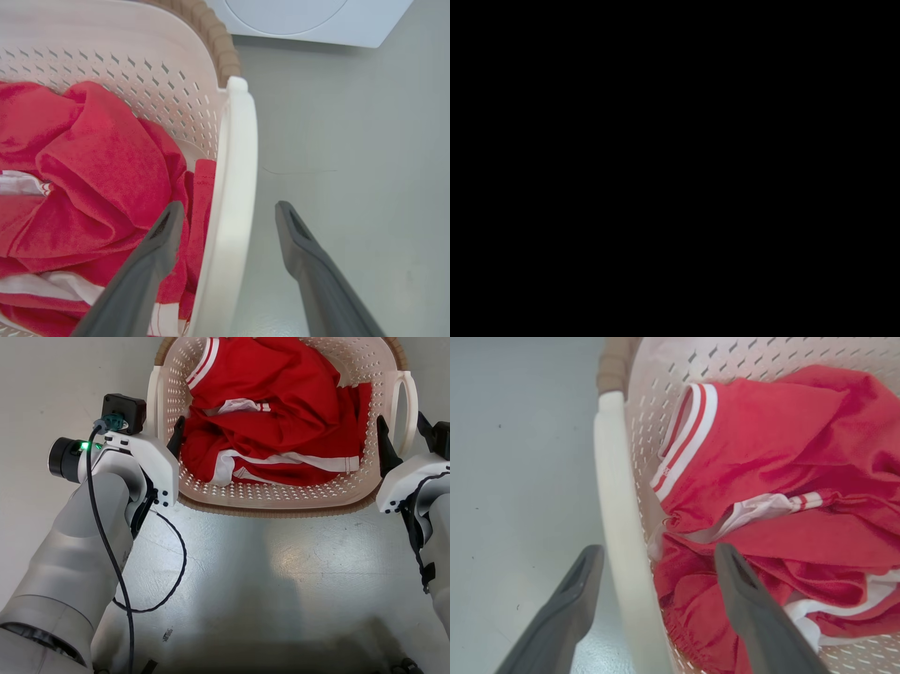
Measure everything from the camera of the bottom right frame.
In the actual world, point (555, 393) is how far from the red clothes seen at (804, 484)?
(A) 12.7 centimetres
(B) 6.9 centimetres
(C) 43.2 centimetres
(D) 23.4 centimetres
D
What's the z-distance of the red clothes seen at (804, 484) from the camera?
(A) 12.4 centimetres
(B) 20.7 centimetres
B
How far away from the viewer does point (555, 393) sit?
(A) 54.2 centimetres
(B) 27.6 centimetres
B
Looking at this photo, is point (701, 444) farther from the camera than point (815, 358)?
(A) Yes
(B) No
B
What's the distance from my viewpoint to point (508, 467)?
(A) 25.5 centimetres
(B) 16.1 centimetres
A
